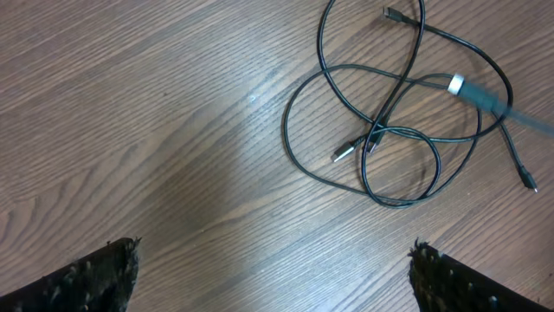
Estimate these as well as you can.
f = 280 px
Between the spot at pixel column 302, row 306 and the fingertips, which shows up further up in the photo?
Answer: The fingertips.
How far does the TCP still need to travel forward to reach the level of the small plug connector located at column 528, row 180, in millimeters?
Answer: 247mm.
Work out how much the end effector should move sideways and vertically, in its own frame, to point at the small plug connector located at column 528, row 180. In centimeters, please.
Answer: 33.2cm to the right / 11.9cm down.
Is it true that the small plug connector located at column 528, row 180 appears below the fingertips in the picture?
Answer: No.
